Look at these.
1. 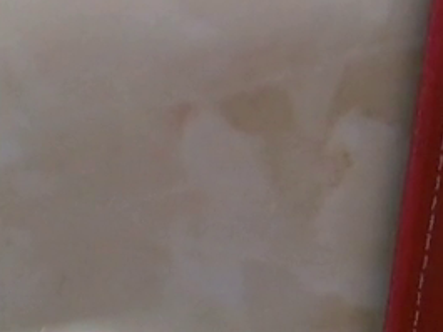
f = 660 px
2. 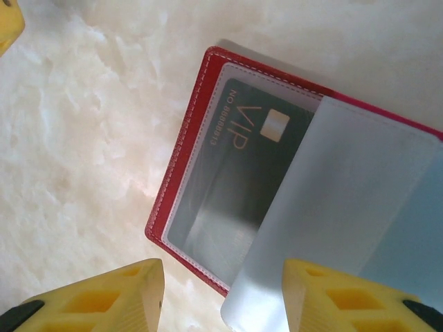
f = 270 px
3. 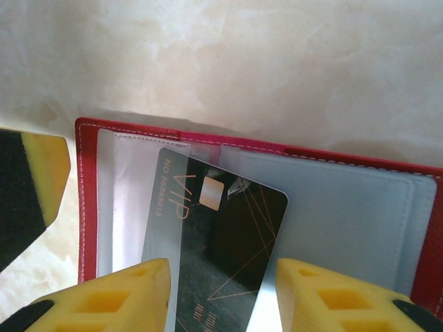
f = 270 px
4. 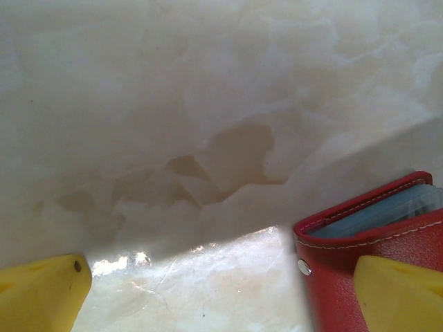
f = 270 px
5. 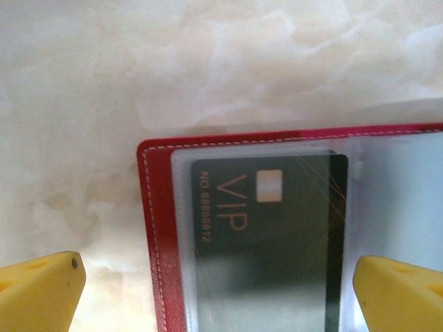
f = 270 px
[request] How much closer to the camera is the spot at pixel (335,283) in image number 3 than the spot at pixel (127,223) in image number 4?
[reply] 22 millimetres
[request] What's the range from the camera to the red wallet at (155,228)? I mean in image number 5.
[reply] around 100 millimetres
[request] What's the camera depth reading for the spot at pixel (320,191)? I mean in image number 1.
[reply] around 98 millimetres
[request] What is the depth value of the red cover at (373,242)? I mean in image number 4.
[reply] around 96 millimetres
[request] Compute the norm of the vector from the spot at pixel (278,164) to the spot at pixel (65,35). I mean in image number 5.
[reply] around 87 millimetres
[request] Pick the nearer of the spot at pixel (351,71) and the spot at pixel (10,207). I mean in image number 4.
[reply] the spot at pixel (10,207)
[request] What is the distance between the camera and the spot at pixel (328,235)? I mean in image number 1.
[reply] around 100 millimetres
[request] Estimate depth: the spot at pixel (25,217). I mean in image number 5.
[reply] around 106 millimetres
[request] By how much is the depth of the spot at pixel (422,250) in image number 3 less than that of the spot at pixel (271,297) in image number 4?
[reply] 32 millimetres
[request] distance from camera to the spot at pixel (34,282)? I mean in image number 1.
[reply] around 94 millimetres
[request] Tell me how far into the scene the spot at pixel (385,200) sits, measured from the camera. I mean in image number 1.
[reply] around 100 millimetres
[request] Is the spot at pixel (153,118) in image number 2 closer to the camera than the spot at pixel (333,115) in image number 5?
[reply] no
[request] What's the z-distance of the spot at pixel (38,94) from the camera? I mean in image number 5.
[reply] around 98 millimetres
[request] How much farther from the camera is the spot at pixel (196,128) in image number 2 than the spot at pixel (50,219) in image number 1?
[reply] 33 millimetres
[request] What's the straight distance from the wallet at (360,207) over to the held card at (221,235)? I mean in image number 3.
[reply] around 50 millimetres
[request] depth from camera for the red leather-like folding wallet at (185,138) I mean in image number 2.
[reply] around 129 millimetres
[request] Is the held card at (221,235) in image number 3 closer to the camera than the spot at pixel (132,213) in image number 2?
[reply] yes
